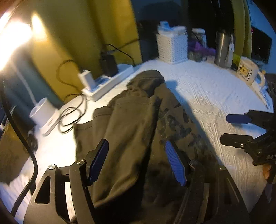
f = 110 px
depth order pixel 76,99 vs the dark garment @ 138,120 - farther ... pixel 76,99
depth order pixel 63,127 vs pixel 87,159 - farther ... pixel 63,127
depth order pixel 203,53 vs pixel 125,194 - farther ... pixel 203,53
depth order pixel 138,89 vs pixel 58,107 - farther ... pixel 58,107
